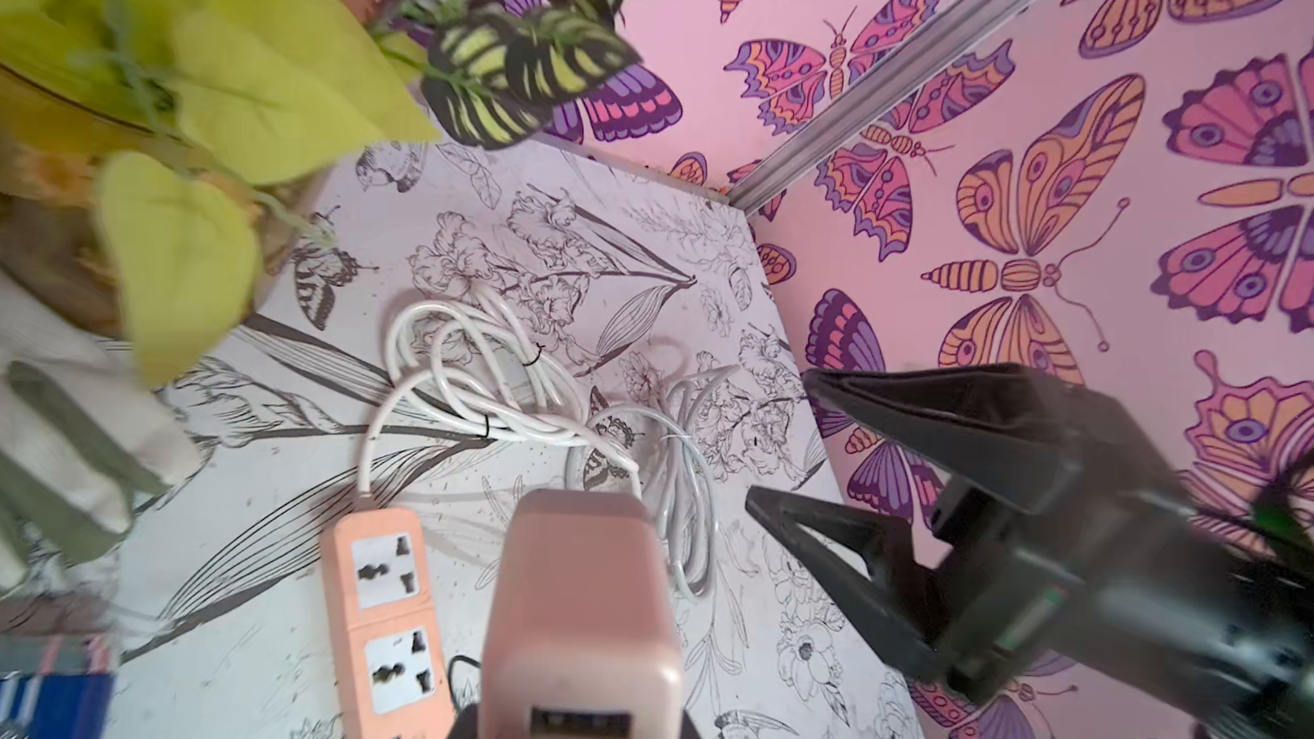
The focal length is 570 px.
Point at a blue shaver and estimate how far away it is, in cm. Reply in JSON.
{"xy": [2, 735], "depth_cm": 20.6}
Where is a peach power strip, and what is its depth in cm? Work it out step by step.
Pixel: (390, 621)
Endpoints: (337, 684), (445, 670)
Size in pixels = √((445 - 337)² + (684 - 670)²) = 109 px
True size ≈ 5.4 cm
Distance from the camera = focal length × true size / size in pixels = 570 × 5.4 / 109 = 28.2 cm
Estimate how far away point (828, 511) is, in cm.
24.9
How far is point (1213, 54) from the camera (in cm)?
46.7
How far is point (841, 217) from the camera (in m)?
0.71
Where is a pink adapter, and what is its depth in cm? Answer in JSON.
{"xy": [582, 667], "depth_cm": 7.5}
